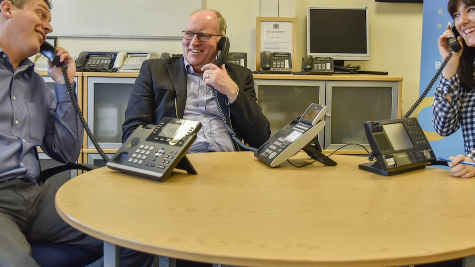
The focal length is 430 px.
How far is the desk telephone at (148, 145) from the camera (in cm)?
134.8
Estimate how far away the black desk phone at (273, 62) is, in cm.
333.8
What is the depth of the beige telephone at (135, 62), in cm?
329.9
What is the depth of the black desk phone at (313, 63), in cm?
331.4
